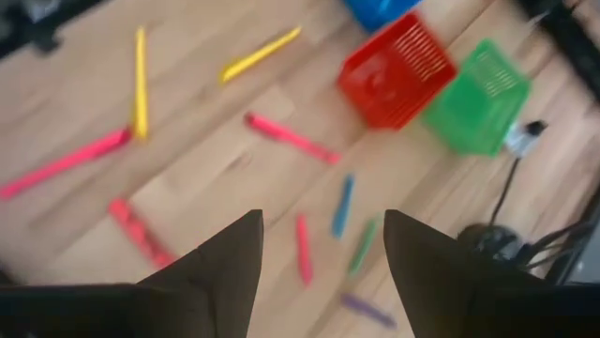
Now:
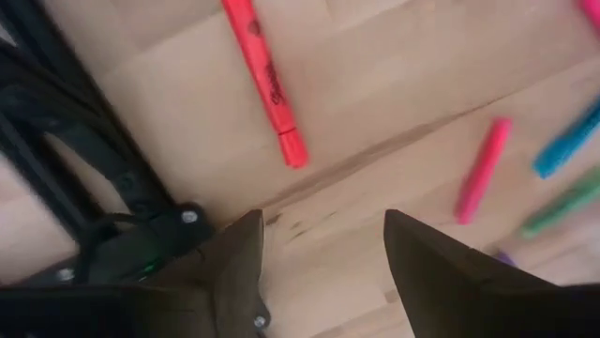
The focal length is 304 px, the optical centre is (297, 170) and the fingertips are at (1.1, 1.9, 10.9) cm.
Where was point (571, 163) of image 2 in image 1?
[353, 222]
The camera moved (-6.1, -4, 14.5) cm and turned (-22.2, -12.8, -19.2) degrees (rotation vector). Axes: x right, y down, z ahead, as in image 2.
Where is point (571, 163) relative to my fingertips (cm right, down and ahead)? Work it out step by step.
Same point in image 1: (353, 222)
Lens distortion: small
With the camera's turn undone = (353, 222) rotated by (22.2, 12.8, 19.2) degrees = (425, 133)
Parallax in x = 425 - 571 = -146 px
Pixels from centre = 425 - 297 = 128 px
Depth = (focal length × move right - pixels from centre × move ahead) / parallax = (304 × (-6.1) - 128 × 14.5) / (-146) = (-1854.4 - 1856) / (-146) = -3710.4 / (-146) = 25.4 cm
Right of the camera ≈ 23.2 cm
Down from the camera ≈ -0.6 cm
Offset = (right, down, depth) - fingertips = (23.2, -0.6, 25.4) - (1.1, 1.9, 10.9) = (22.1, -2.5, 14.5) cm
Between the fingers? no
